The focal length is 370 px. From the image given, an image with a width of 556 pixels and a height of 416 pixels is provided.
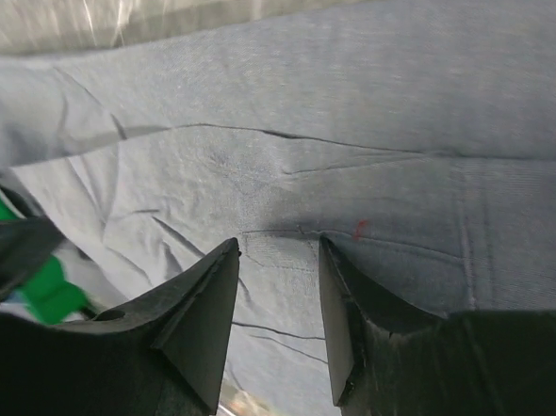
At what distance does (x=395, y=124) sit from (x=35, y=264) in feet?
1.139

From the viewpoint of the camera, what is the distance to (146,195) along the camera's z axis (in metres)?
0.220

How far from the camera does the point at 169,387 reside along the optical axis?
70 millimetres

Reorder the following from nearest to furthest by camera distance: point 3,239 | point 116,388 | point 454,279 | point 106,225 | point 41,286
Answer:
point 116,388 → point 454,279 → point 106,225 → point 3,239 → point 41,286

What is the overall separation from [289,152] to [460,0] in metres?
0.073

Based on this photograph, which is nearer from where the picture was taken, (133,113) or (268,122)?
(268,122)

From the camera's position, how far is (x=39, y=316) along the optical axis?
530 mm

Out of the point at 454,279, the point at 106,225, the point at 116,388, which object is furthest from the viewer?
the point at 106,225

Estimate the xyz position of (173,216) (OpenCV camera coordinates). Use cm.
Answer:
(-5.9, 0.5, 21.4)

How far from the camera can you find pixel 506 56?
0.264 ft

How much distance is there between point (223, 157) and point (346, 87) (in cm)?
7.1

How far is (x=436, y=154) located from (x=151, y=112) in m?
0.137

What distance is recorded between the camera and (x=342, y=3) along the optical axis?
0.322 ft

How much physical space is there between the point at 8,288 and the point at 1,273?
0.014 m

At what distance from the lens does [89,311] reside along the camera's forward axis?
586 mm

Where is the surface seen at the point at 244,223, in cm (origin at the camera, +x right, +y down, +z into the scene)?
(-1.6, 0.7, 17.8)

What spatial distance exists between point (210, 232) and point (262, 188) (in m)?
0.055

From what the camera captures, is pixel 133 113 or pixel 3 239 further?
pixel 3 239

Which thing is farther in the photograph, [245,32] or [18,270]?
[18,270]

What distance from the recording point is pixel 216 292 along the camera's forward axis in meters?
0.105

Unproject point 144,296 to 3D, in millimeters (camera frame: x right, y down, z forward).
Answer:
(-32, 21, 90)

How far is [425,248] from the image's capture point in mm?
121

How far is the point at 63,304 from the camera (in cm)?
55.2
